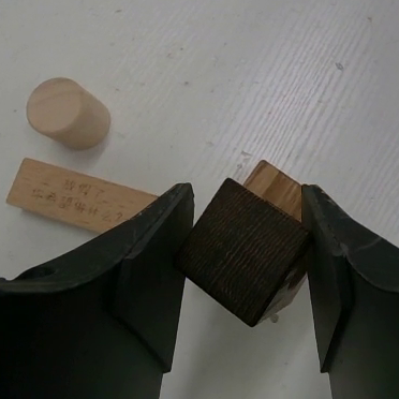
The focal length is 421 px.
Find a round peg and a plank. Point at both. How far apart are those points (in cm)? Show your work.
Round peg: pixel (68, 113), depth: about 19.6 cm
Plank: pixel (76, 194), depth: about 20.2 cm
Difference across the image: about 3.9 cm
Depth difference = 20.2 - 19.6 = 0.6 cm
Straight-line distance = sqrt(difference across the image^2 + depth difference^2) = sqrt(3.9^2 + 0.6^2) = 3.9 cm
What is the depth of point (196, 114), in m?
0.222
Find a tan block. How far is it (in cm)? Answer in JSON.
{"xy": [275, 186], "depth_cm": 17.7}
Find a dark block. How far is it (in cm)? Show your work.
Location: (243, 250)
Edge pixels: (211, 296), (277, 208)
Span in the image = sqrt((277 - 211)^2 + (296 - 208)^2) = 110 px
Physical span: about 3.0 cm
Distance from the camera = focal length * physical span / span in the image = 421 * 3.0 / 110 = 11.5 cm
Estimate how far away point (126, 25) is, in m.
0.239
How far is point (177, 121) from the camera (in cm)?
22.2
